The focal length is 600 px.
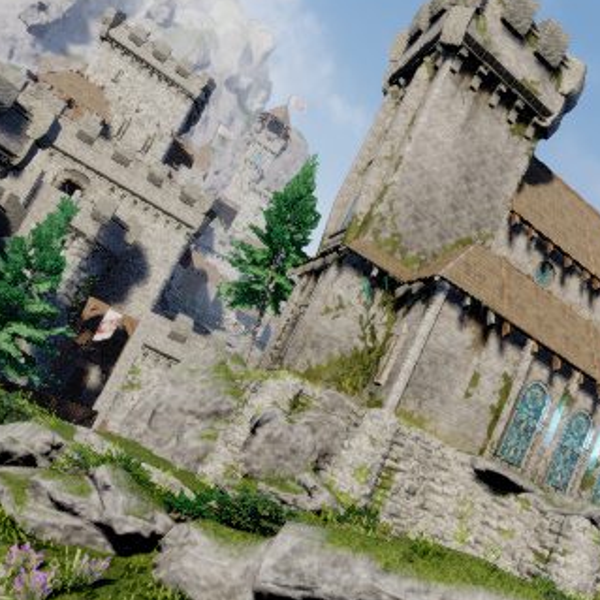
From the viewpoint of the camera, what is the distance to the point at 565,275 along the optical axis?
1161 inches

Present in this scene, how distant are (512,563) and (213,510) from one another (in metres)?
12.0

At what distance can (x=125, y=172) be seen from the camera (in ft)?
193

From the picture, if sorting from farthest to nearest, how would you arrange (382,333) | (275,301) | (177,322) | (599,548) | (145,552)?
(177,322) > (275,301) > (382,333) > (599,548) > (145,552)

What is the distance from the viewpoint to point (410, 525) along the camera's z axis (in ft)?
69.7

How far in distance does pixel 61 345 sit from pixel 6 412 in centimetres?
3689

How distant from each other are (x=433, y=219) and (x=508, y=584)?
744 inches

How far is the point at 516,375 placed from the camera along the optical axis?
2407 centimetres

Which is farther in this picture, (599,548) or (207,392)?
(207,392)

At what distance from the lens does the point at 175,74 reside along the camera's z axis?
73.3 metres

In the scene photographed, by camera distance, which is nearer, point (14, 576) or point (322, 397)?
point (14, 576)

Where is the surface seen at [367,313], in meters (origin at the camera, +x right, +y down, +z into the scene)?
(2.98, 0.62, 25.78)

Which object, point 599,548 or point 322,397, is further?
point 322,397

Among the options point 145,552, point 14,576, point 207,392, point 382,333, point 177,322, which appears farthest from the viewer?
point 177,322

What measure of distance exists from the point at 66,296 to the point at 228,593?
1752 inches

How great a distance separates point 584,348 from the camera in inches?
1033

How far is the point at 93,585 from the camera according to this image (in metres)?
12.3

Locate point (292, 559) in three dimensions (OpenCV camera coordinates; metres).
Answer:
(-0.16, 5.25, 11.75)

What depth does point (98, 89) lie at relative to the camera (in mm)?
70659

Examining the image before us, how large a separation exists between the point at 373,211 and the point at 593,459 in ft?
49.4

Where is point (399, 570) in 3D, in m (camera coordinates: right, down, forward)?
(1.93, 5.31, 11.04)

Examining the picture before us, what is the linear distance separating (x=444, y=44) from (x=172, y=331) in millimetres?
32203

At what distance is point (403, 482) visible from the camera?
2159cm
